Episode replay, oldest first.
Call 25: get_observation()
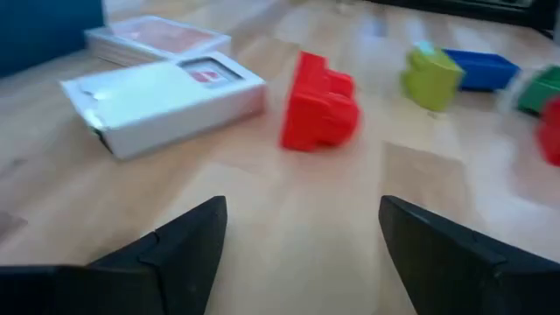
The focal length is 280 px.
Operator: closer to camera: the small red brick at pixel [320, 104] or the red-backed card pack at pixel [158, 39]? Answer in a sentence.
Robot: From the camera's viewpoint, the closer of the small red brick at pixel [320, 104] and the red-backed card pack at pixel [158, 39] is the small red brick.
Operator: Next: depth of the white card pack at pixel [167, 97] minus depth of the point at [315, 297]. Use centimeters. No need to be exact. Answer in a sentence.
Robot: The depth gap between the point at [315, 297] and the farther white card pack at pixel [167, 97] is 5 cm.
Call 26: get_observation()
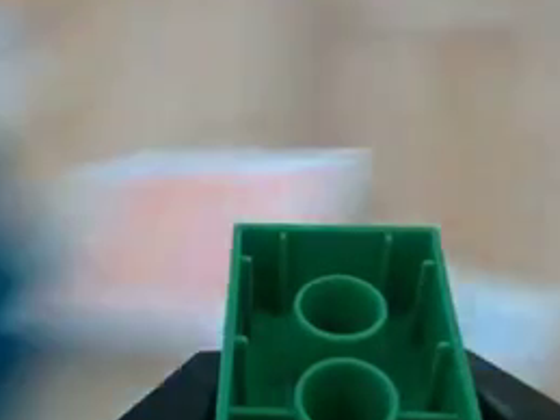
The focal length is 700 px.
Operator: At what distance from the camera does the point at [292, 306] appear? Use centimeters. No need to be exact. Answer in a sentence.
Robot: The range from the camera to the point at [292, 306] is 11 cm.
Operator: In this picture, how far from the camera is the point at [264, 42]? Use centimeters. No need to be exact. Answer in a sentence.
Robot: Measured from the camera, the point at [264, 42] is 30 cm away.
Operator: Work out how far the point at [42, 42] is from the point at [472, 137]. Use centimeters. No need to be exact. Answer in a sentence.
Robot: The estimated distance from the point at [472, 137] to the point at [42, 42] is 24 cm.
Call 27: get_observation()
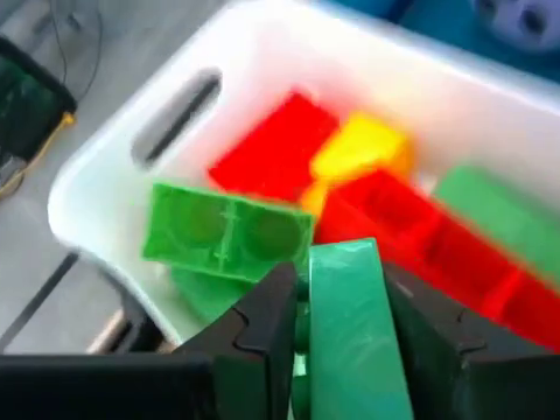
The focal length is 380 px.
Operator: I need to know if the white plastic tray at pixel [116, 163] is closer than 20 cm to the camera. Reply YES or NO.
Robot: YES
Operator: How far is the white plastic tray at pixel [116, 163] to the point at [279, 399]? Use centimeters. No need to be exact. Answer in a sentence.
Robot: The white plastic tray at pixel [116, 163] and the point at [279, 399] sit about 13 cm from each other.
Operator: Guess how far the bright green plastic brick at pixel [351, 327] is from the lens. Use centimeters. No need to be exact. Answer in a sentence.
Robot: The distance between the lens and the bright green plastic brick at pixel [351, 327] is 8 cm.
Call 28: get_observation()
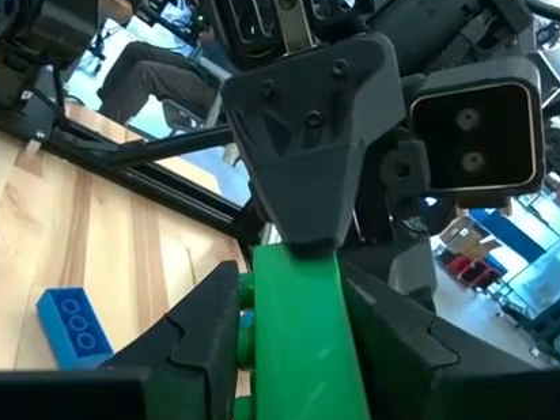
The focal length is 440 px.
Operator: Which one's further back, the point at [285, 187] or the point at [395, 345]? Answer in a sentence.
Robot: As for the point at [285, 187] and the point at [395, 345], the farther away is the point at [285, 187].
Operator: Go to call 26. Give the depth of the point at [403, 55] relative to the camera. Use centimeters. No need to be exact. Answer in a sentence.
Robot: Seen from the camera, the point at [403, 55] lies at a depth of 26 cm.
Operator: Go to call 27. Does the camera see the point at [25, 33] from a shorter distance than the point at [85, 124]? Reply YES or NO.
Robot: NO
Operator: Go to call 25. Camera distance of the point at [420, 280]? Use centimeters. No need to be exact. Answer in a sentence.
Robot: The camera sees the point at [420, 280] at a depth of 8 cm.
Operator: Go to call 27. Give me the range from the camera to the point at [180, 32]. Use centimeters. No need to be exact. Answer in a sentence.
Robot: Measured from the camera, the point at [180, 32] is 227 cm away.
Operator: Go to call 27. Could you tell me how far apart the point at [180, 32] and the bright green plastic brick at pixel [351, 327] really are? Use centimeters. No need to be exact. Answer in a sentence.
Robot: As the crow flies, the point at [180, 32] to the bright green plastic brick at pixel [351, 327] is 252 cm.
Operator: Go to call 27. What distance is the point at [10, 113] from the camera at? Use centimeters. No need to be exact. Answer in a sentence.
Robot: The distance between the lens and the point at [10, 113] is 222 cm.
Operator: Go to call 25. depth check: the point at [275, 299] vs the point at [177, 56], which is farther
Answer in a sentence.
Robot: Ranking the point at [275, 299] and the point at [177, 56] by depth, the farther comes out as the point at [177, 56].
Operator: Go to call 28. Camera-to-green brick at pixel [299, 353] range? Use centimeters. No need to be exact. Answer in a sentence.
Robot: The distance from the camera to the green brick at pixel [299, 353] is 8 cm.
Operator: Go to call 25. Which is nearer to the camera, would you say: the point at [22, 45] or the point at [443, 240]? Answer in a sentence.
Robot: Of the point at [22, 45] and the point at [443, 240], the one in front from the camera's view is the point at [443, 240].
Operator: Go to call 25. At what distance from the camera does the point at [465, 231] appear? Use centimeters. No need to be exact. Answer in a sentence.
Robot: The point at [465, 231] has a depth from the camera of 8 cm.
